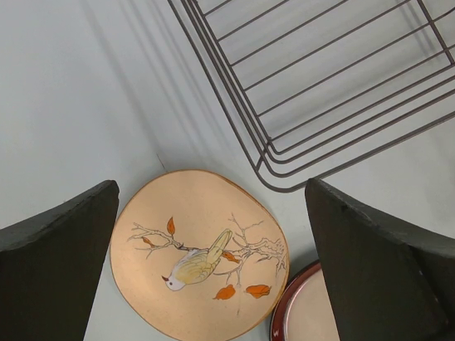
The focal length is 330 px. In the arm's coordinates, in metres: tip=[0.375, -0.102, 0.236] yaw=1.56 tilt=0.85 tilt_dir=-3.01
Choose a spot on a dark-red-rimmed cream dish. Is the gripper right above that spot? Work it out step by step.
Dark-red-rimmed cream dish: pixel (303, 320)
Going straight down, the gripper lands at: (244, 155)
Gap right in the picture ≈ 0.067 m
Gap up in the picture ≈ -0.190 m
Picture right, in the arm's axes = (cos(yaw), sin(yaw)) = (cos(1.56), sin(1.56)) = (0.011, 1.000)
Picture up, in the arm's axes = (-sin(yaw), cos(yaw)) = (-1.000, 0.011)
Move = gap right × picture right + gap up × picture up = 0.067 × (0.011, 1.000) + (-0.190) × (-1.000, 0.011) = (0.191, 0.065) m
New position = tip + move = (0.375, -0.102) + (0.191, 0.065) = (0.566, -0.037) m
Length of the move = √(0.191² + 0.065²) = 0.202 m
Lined up (within 0.02 m)? 0.202 ≥ 0.02, so no
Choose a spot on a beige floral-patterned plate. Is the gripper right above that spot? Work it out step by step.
Beige floral-patterned plate: pixel (199, 255)
Going straight down, the gripper lands at: (244, 155)
Gap right in the picture ≈ -0.053 m
Gap up in the picture ≈ -0.119 m
Picture right, in the arm's axes = (cos(yaw), sin(yaw)) = (cos(1.56), sin(1.56)) = (0.011, 1.000)
Picture up, in the arm's axes = (-sin(yaw), cos(yaw)) = (-1.000, 0.011)
Move = gap right × picture right + gap up × picture up = -0.053 × (0.011, 1.000) + (-0.119) × (-1.000, 0.011) = (0.118, -0.054) m
New position = tip + move = (0.375, -0.102) + (0.118, -0.054) = (0.493, -0.156) m
Length of the move = √(0.118² + (-0.054)²) = 0.130 m
Lined up (within 0.02 m)? 0.130 ≥ 0.02, so no
